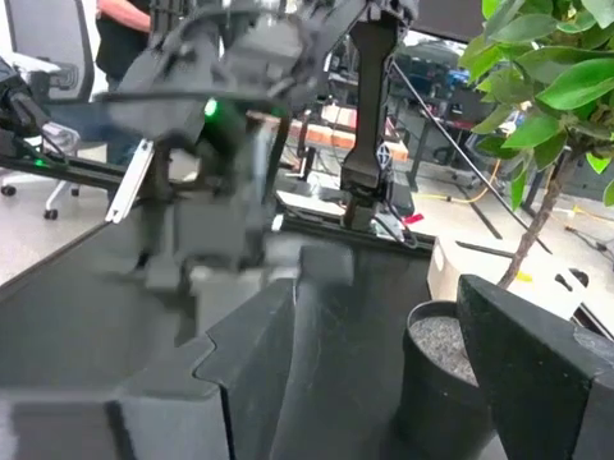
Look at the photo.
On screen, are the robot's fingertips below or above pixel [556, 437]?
The robot's fingertips appear above pixel [556, 437] in the shot.

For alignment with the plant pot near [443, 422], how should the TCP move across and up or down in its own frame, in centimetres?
Move the gripper 6.7 centimetres to the right and 20.4 centimetres down.

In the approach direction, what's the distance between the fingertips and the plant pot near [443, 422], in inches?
The plant pot near [443, 422] is 6.3 inches ahead.

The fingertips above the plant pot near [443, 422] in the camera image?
Yes.

